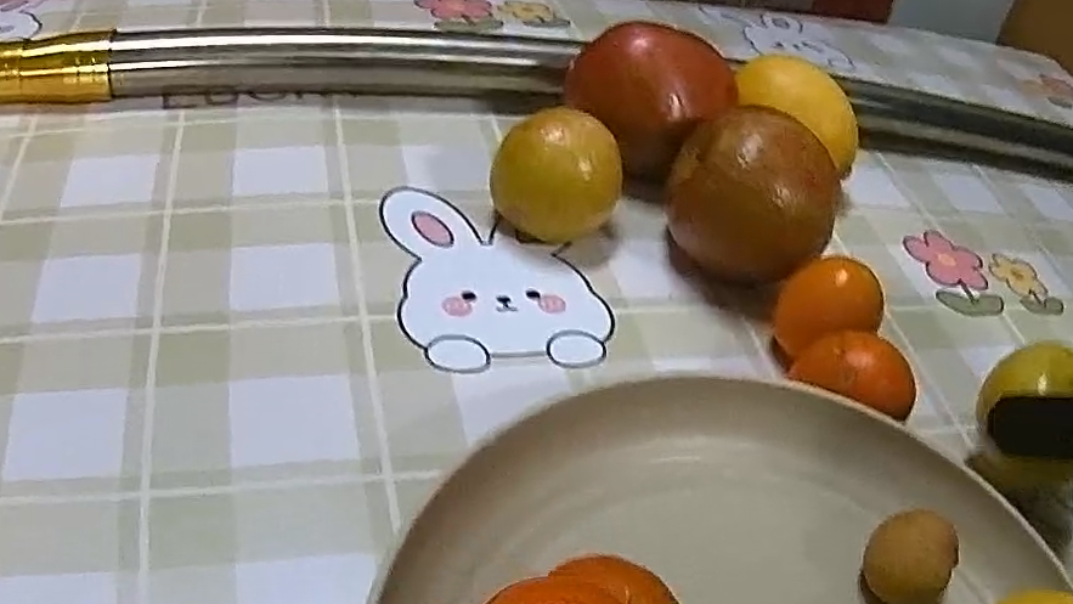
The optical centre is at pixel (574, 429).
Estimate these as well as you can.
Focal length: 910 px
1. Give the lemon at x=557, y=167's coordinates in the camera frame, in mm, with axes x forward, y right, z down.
(285, 2, -81)
